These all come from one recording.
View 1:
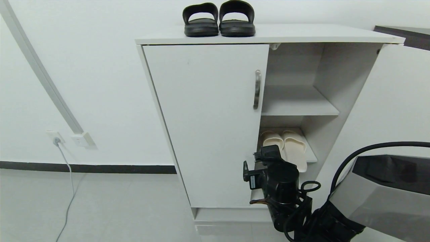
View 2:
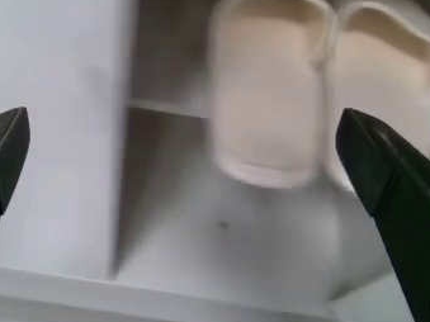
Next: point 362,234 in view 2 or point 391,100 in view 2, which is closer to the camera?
Point 391,100 in view 2
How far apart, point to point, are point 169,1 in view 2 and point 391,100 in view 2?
19.8 cm
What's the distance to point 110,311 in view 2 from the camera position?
40.8 cm
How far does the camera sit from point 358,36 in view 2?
34.4 cm
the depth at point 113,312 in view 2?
40.7 cm
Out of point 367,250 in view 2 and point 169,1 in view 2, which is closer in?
Point 169,1 in view 2
